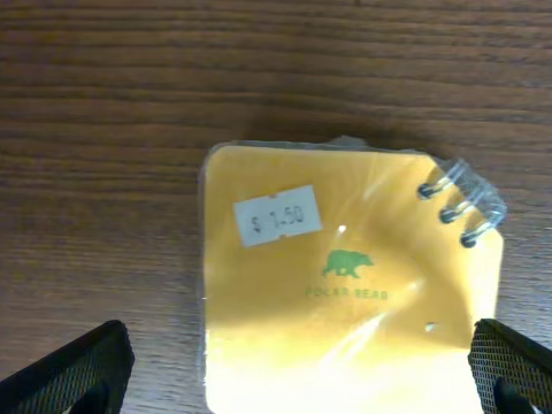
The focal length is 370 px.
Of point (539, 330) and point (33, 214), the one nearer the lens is point (539, 330).
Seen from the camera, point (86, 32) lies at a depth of 126 mm.
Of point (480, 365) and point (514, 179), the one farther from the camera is point (514, 179).
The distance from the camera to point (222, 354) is 106 mm.
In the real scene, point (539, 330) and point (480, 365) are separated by 42 mm, point to point.
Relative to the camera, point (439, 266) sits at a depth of 95 mm.
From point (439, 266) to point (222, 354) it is 64 mm.
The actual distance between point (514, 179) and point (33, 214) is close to 160 mm.
